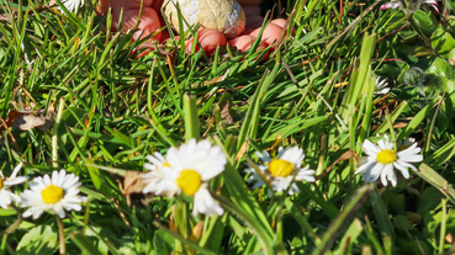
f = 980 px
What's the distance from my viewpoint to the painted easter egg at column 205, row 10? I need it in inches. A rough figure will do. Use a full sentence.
The painted easter egg at column 205, row 10 appears at a camera distance of 14 in.
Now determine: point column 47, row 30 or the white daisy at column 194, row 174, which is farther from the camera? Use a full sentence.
Comparing how far point column 47, row 30 and the white daisy at column 194, row 174 are from the camera, the farther is point column 47, row 30.
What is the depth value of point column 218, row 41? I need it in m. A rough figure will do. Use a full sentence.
From the lens, point column 218, row 41 is about 0.36 m away.
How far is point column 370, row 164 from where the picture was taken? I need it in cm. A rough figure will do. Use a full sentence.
Point column 370, row 164 sits 30 cm from the camera.
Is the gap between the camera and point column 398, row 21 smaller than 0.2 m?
no
